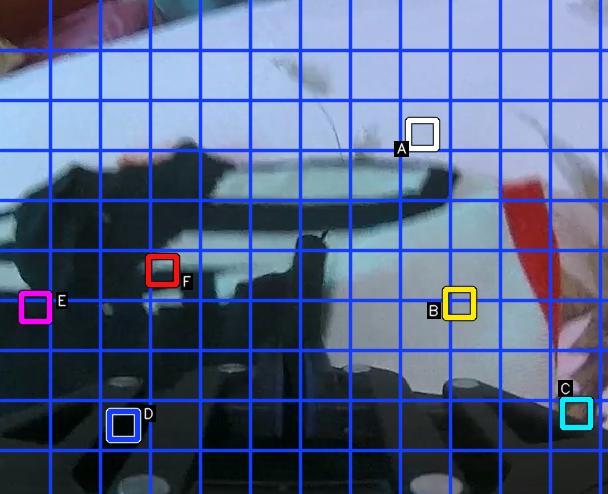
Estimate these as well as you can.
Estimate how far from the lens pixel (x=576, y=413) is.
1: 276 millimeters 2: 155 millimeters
2: 155 millimeters
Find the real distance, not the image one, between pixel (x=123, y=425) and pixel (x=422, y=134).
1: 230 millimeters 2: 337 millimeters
1: 230 millimeters
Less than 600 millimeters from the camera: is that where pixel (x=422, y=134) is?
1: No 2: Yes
2: Yes
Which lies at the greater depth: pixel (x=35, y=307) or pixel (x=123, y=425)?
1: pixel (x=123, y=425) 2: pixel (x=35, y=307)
2: pixel (x=35, y=307)
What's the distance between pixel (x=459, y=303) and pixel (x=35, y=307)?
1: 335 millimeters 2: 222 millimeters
2: 222 millimeters
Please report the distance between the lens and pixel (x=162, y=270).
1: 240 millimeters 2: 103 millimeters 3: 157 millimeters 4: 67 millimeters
1: 240 millimeters
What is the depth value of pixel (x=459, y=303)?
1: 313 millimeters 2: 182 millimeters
2: 182 millimeters
